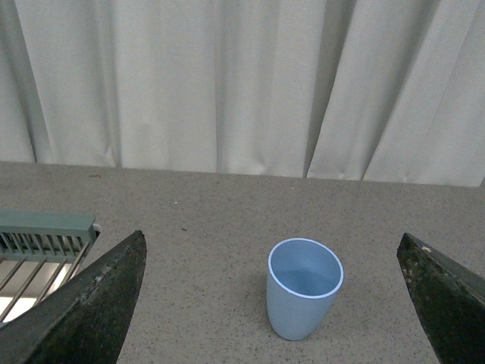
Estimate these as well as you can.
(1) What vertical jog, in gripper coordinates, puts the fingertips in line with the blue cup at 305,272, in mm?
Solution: 206 mm down.
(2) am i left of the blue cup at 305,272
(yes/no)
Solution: yes
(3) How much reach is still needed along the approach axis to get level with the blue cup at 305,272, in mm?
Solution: 190 mm forward.
